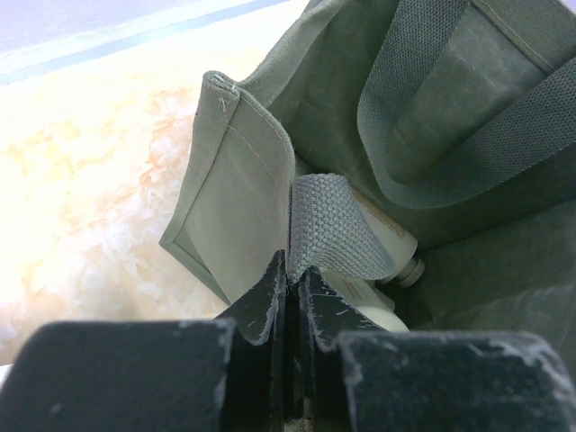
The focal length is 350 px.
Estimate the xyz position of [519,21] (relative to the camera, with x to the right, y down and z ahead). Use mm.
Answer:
(133, -115, 204)

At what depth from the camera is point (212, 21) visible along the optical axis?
0.499m

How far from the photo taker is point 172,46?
0.468 metres

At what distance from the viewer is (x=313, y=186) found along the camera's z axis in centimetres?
12.9

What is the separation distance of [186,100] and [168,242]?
0.617 ft

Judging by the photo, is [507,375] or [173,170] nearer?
[507,375]

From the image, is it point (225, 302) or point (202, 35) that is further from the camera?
point (202, 35)

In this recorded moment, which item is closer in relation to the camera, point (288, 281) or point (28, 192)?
point (288, 281)

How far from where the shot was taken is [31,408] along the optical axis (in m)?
0.030

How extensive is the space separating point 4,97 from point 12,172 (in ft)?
0.307

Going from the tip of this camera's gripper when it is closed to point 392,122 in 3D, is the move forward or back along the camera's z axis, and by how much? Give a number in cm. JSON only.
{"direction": "forward", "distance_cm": 14.5}

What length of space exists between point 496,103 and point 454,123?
3.2 centimetres

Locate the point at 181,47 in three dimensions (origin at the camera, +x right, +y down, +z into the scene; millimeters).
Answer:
(-150, -228, 471)

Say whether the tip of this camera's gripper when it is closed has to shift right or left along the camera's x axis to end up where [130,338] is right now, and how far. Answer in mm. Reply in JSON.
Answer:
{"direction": "left", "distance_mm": 17}

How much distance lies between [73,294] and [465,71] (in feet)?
1.283

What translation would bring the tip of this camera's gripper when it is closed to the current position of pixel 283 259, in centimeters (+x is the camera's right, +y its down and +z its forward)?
(-0.5, -0.3, -1.3)

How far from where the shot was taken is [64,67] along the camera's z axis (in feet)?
1.376

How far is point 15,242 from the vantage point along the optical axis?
34.5 cm

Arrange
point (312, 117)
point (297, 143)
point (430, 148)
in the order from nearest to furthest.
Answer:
point (430, 148)
point (312, 117)
point (297, 143)

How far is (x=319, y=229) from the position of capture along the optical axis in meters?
0.125

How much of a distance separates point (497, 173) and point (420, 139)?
0.207ft

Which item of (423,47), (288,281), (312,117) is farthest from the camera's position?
(312,117)

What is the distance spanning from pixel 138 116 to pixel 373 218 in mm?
303

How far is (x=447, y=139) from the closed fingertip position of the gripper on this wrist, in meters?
0.192

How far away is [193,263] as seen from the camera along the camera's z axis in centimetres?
38.0

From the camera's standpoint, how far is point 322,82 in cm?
31.6

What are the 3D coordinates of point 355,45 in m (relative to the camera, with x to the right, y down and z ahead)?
(0.048, -0.132, 0.270)
